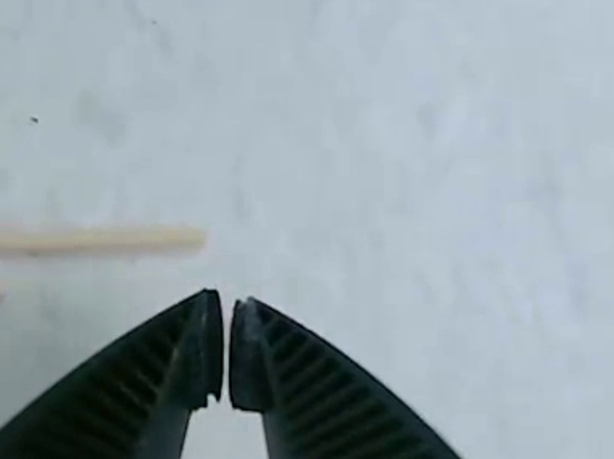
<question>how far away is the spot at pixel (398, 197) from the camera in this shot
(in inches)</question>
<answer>8.6 in or so.</answer>
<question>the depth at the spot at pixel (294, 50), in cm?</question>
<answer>That's 23.8 cm.</answer>
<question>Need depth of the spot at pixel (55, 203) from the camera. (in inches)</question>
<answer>Roughly 8.4 in from the viewpoint.</answer>
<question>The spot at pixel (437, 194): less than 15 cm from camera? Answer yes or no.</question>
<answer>no</answer>
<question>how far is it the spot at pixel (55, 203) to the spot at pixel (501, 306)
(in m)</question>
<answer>Estimated: 0.132 m.</answer>
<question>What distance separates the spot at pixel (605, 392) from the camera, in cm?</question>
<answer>Roughly 19.9 cm from the viewpoint.</answer>
